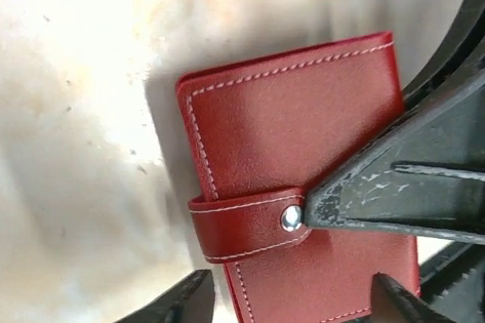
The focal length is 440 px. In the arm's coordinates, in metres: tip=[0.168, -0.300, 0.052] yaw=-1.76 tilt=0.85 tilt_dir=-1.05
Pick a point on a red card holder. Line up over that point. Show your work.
Red card holder: pixel (283, 112)
Where the gripper would land: (261, 269)
Offset right in the picture ≈ 0.008 m
Offset up in the picture ≈ 0.054 m
Picture right, in the arm's axes = (cos(yaw), sin(yaw)) = (cos(-1.76), sin(-1.76)) = (-0.188, -0.982)
Picture up, in the arm's axes = (-sin(yaw), cos(yaw)) = (0.982, -0.188)
Move = offset right × picture right + offset up × picture up = 0.008 × (-0.188, -0.982) + 0.054 × (0.982, -0.188) = (0.052, -0.018) m
New position = tip + move = (0.168, -0.300) + (0.052, -0.018) = (0.220, -0.318) m
Distance to move = √(0.052² + (-0.018)²) = 0.055 m
Already lined up (within 0.02 m)? 0.055 ≥ 0.02, so no
